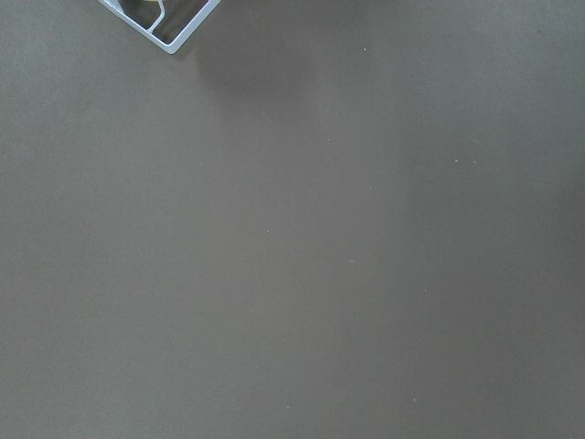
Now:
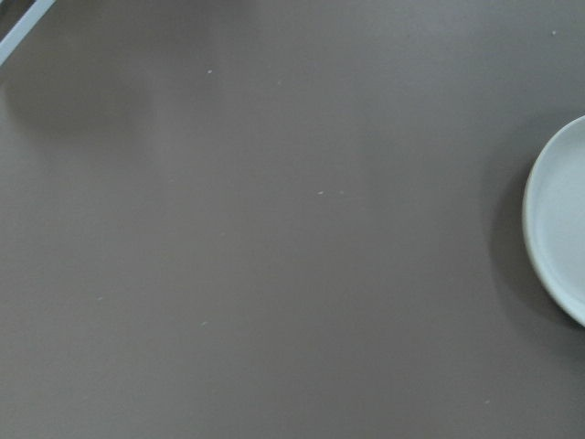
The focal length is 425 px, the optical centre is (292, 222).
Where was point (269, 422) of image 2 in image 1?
[427, 336]
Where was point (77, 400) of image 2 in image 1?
[276, 298]
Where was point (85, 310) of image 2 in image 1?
[285, 228]
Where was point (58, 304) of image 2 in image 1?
[264, 221]
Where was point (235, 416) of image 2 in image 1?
[400, 327]
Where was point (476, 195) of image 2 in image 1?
out of view
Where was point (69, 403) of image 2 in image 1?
[270, 300]
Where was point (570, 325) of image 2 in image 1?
out of view
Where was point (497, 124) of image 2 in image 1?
out of view
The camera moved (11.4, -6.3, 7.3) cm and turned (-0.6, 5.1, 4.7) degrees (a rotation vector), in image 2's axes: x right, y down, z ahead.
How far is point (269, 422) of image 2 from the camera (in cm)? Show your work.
Match in image 1: (427, 336)
Lens distortion: small
Without the rotation = (427, 336) rotated by (0.6, -5.1, -4.7) degrees = (395, 319)
Disparity in x = 395 - 269 = 126 px
Pixels from centre = 395 - 292 = 103 px
Depth = (focal length * move right - pixels from centre * move ahead) / disparity = (425 * 11.4 - 103 * 7.3) / 126 = (4845 - 751.9) / 126 = 4093.1 / 126 = 32.5 cm
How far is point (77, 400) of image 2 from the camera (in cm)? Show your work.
Match in image 1: (276, 298)
Lens distortion: small
Without the rotation = (276, 298) rotated by (0.6, -5.1, -4.7) degrees = (244, 297)
Disparity in x = 244 - 77 = 167 px
Pixels from centre = 244 - 292 = -48 px
Depth = (focal length * move right - pixels from centre * move ahead) / disparity = (425 * 11.4 - (-48) * 7.3) / 167 = (4845 - (-350.4)) / 167 = 5195.4 / 167 = 31.1 cm
